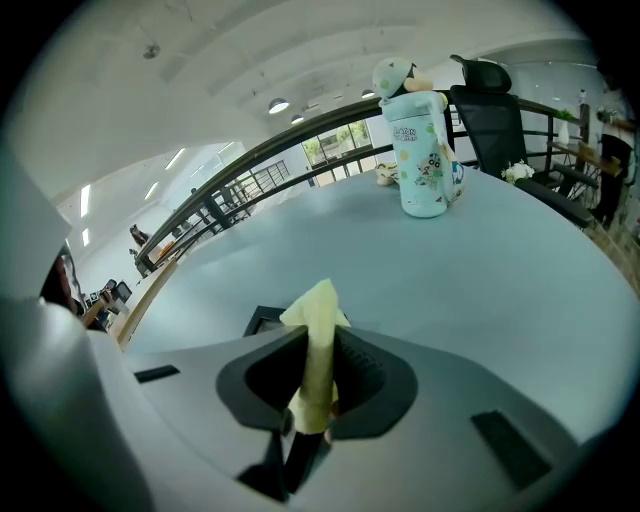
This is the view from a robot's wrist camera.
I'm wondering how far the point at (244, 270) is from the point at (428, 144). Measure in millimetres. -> Taking depth into account, the point at (428, 144) and the point at (244, 270) are 353mm apart.
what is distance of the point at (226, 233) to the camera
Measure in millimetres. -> The camera's distance to the point at (226, 233) comes out to 590mm.
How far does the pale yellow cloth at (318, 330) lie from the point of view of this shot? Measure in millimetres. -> From the lens, the pale yellow cloth at (318, 330) is about 89mm away.
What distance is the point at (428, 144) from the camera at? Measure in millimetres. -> Measured from the camera, the point at (428, 144) is 127mm away.
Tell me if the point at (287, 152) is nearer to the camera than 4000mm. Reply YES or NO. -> NO
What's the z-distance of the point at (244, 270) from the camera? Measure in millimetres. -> From where the picture was taken, the point at (244, 270) is about 278mm away.
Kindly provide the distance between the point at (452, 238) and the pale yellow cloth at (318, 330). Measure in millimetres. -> The Euclidean distance from the point at (452, 238) to the pale yellow cloth at (318, 330) measures 192mm.
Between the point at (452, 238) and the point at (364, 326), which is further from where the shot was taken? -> Comparing how far the point at (364, 326) and the point at (452, 238) are from the camera, the farther is the point at (452, 238).
